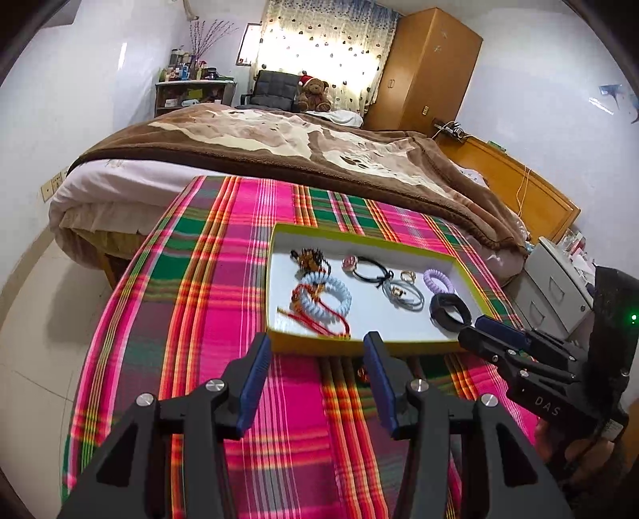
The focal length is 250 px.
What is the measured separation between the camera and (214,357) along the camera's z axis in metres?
0.176

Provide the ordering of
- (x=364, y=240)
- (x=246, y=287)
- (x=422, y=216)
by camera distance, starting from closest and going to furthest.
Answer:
(x=246, y=287) < (x=364, y=240) < (x=422, y=216)

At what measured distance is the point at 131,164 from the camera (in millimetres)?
425

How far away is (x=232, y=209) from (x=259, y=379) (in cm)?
29.8

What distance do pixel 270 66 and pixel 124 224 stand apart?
96.63 inches

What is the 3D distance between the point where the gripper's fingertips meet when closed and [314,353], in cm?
7.3

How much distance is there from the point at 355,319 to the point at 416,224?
0.312 metres

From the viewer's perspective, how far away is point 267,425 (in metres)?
0.150

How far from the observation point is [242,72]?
1.819 meters

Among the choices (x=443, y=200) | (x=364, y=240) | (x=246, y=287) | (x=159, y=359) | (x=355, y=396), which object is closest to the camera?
(x=159, y=359)

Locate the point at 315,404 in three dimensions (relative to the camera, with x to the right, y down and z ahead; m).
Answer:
(0.000, 0.100, 0.171)

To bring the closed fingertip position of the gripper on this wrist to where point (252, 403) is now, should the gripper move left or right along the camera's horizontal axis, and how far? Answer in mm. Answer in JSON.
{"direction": "left", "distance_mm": 23}

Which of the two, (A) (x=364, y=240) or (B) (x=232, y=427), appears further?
(A) (x=364, y=240)

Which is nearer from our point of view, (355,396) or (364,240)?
(355,396)

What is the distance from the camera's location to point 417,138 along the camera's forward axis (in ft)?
5.288

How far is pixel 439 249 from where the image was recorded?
0.415 m

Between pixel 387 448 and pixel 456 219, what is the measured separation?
0.710 metres

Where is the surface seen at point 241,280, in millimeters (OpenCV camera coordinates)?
(-76, 6, 244)

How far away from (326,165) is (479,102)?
1883 millimetres

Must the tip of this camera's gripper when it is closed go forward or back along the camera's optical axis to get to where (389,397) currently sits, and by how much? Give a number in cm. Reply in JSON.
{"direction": "back", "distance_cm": 5.5}

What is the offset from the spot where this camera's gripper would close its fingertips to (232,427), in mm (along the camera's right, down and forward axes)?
(-26, 13, -67)

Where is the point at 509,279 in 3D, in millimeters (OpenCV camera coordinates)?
(843, 21, 826)

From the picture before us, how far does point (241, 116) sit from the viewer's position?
1212 millimetres

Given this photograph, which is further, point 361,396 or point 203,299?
point 203,299

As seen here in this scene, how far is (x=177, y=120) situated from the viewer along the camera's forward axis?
0.711 metres

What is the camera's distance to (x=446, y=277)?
1.105ft

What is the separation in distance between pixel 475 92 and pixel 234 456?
8.519 feet
